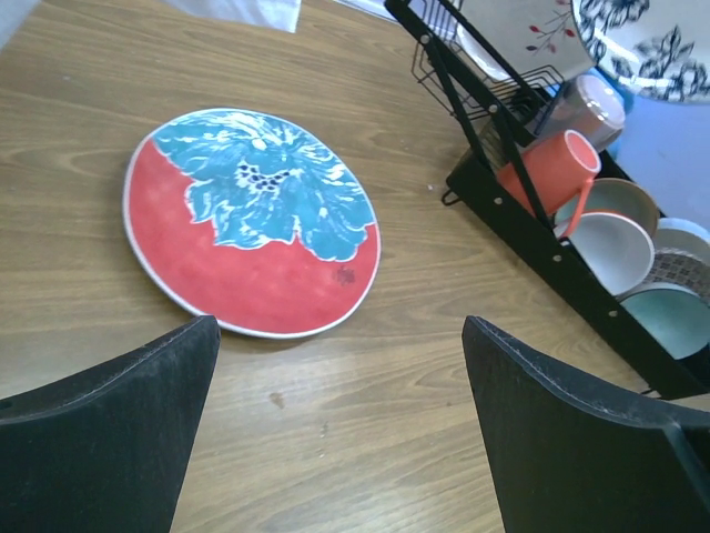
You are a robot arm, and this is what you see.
The point at x=203, y=382 is more remote from the camera than the point at x=138, y=500 by 41 mm.
The point at x=468, y=88 is more remote from the camera than the point at x=56, y=514 by 357 mm.
The point at x=566, y=293 is more remote from the camera than the point at x=596, y=498 by 445 mm.
By my estimate, the point at x=31, y=88 is 333 mm from the camera.
